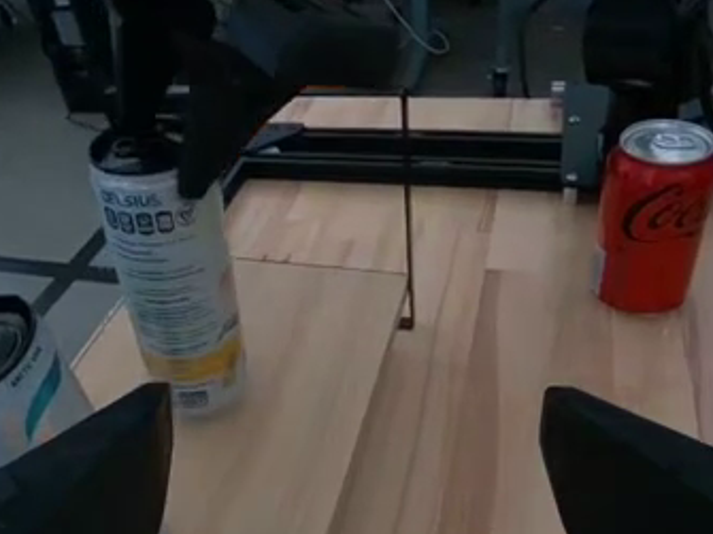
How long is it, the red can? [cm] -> 13.1 cm
